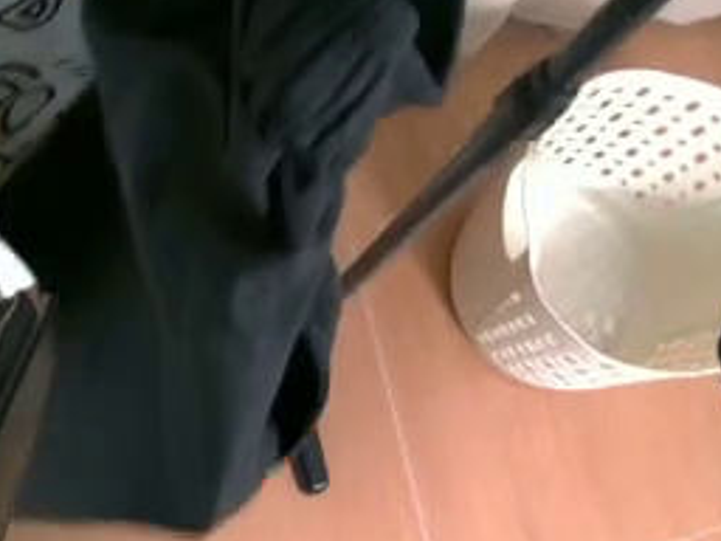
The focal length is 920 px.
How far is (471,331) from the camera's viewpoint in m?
1.312

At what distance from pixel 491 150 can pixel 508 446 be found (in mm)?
874

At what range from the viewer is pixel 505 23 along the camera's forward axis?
1.514m

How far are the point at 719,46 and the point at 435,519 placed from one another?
97.9 cm

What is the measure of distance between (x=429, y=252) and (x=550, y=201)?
0.230m

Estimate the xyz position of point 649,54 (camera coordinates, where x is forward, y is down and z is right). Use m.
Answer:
(1.601, -0.360, 0.485)

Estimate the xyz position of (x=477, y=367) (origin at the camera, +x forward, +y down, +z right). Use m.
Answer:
(1.360, 0.145, 0.172)

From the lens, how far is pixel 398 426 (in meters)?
1.305

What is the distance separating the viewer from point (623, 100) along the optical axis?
1256 millimetres

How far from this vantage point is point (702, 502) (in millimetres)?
1384

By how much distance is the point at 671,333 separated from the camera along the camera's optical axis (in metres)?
1.353

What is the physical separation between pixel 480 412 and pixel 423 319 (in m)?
0.160

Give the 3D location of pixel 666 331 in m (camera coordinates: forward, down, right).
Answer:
(1.366, 0.091, 0.450)

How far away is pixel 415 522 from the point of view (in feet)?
4.159

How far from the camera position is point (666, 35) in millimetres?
1625

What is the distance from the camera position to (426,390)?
1330 mm
